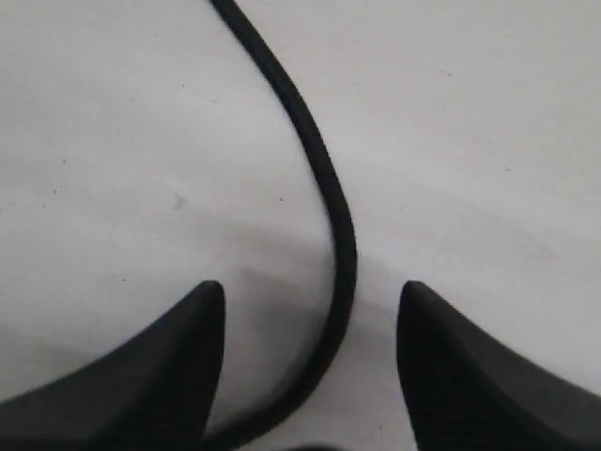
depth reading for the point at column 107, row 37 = 16.1 cm
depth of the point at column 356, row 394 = 15.7 cm
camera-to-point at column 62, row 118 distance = 15.7 cm
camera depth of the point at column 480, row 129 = 16.9 cm
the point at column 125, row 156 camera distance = 15.8 cm
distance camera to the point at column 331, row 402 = 15.6 cm
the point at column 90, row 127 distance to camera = 15.8 cm
